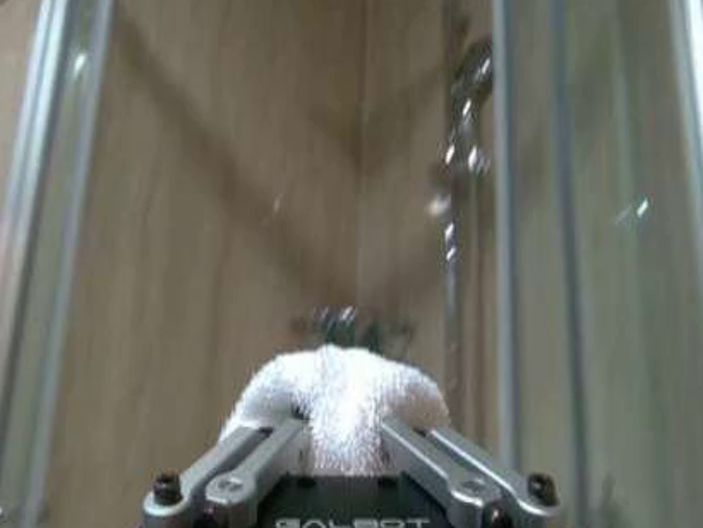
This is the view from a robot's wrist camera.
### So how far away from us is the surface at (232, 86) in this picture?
about 1.39 m

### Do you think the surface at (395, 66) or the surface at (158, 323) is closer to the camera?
the surface at (158, 323)

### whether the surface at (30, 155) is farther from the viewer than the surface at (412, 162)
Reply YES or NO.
NO

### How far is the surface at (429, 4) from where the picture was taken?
about 1.51 m

